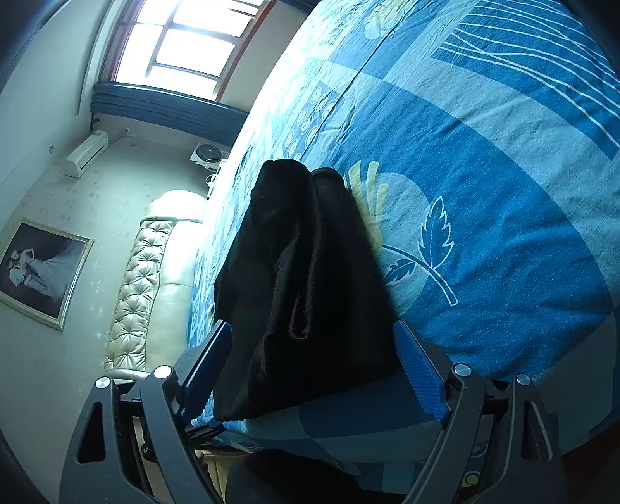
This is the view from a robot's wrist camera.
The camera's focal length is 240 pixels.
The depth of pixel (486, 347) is 7.6 cm.
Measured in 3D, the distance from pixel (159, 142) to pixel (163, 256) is 213.7 cm.
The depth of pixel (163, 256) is 141.6 cm.
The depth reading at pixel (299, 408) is 17.5 cm.
